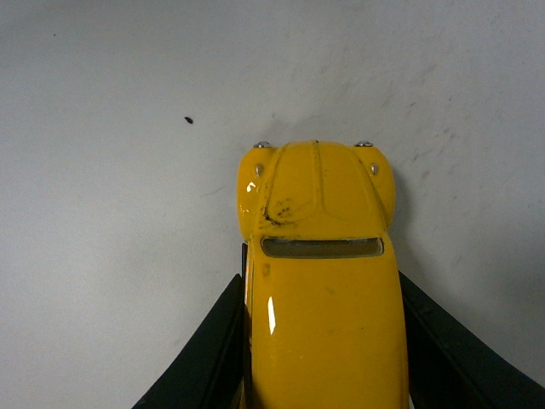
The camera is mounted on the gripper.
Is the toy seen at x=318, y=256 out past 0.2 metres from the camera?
Nope
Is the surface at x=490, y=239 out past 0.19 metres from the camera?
Nope
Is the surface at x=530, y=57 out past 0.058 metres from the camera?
Yep
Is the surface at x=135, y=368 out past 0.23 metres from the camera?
Nope
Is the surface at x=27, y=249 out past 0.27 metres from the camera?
Nope
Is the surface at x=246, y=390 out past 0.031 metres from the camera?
Yep
